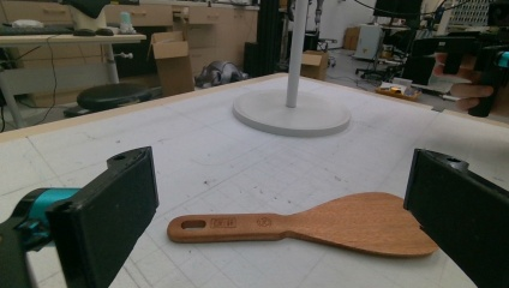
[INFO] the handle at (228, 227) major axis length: 0.095 m
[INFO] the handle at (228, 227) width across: 0.022 m
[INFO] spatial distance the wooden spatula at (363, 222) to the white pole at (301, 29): 0.309 m
